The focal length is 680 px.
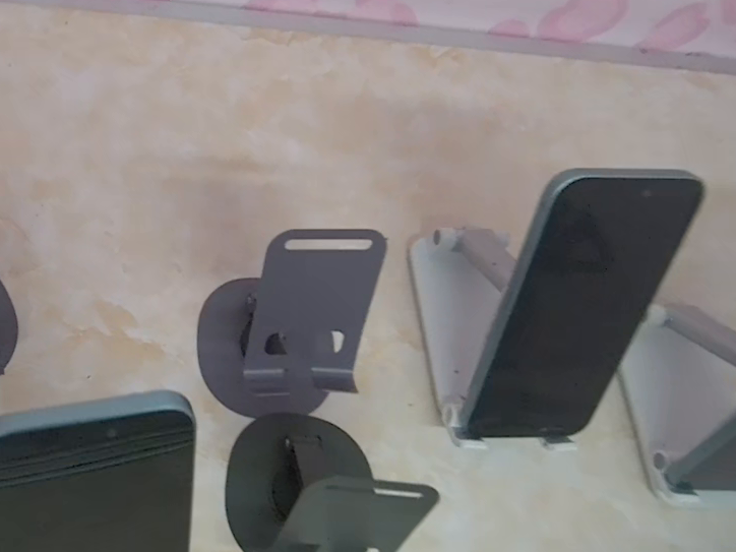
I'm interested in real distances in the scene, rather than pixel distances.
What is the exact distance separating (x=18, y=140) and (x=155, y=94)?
0.327 feet

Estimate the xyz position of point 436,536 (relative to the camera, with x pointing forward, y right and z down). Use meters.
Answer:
(0.403, 0.031, 0.133)

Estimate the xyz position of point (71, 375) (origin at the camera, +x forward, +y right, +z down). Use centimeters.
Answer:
(35.6, -16.5, 5.3)

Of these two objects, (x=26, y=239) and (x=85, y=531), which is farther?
(x=26, y=239)

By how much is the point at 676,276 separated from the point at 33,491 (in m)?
0.453

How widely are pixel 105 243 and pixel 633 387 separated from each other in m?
0.327

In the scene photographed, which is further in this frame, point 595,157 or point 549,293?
point 595,157

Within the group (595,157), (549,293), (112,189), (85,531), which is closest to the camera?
(85,531)

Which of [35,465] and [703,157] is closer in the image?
[35,465]

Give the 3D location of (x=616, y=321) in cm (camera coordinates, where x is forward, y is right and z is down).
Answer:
(39.3, 11.2, 2.1)

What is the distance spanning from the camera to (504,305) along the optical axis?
373 mm

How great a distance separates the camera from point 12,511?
20.0cm

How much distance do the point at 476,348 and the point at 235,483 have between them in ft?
0.545

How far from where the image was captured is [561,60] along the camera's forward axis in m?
0.594

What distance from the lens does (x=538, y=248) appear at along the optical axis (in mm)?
353

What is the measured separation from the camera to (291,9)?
54.6cm

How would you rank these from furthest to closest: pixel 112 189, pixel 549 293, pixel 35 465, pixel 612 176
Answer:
pixel 112 189, pixel 549 293, pixel 612 176, pixel 35 465

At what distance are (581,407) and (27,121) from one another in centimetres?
36.3

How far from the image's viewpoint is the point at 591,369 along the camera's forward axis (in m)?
0.407

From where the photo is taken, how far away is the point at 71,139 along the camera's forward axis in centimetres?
41.5

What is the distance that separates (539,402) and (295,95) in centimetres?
24.2

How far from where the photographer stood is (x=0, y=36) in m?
0.426

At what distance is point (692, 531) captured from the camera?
1.519 ft
